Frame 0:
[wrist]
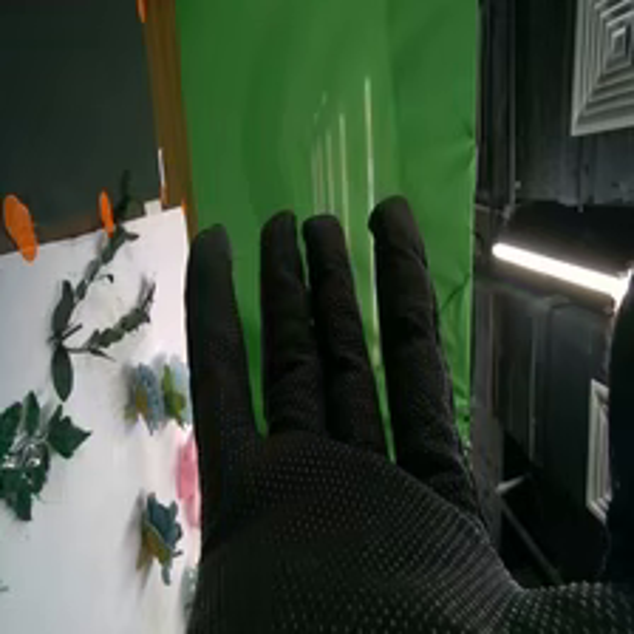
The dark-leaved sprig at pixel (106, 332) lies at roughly 260 millimeters from the camera.
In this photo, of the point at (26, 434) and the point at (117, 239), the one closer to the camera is the point at (26, 434).
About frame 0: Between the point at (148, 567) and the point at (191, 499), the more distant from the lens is the point at (191, 499).
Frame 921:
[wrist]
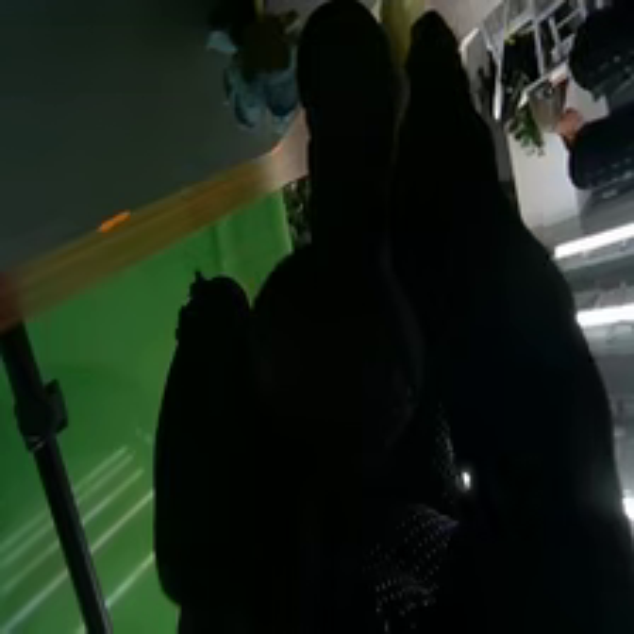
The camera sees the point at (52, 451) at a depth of 331 millimeters.
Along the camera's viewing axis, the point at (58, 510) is 331 millimeters out.
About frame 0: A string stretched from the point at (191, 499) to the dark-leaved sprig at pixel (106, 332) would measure 177 millimeters.
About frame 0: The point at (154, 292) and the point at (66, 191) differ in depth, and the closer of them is the point at (66, 191).
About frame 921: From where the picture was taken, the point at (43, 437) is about 325 millimeters away.
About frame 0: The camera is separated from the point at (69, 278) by 224 millimeters.
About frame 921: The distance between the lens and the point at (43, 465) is 326 millimeters.
